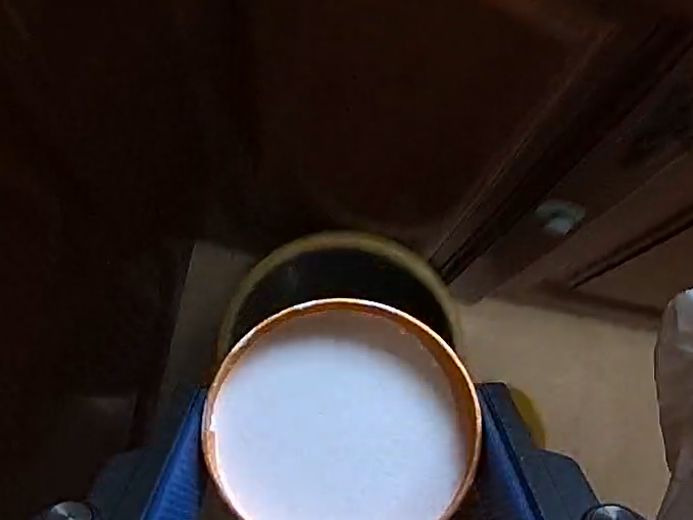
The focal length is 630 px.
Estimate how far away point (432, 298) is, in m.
0.621
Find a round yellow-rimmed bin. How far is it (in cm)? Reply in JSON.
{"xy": [346, 271], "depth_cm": 68.1}
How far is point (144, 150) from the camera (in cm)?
50.4
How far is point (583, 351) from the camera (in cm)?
83.1
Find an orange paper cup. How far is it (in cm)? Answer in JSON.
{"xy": [341, 434], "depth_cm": 10.7}
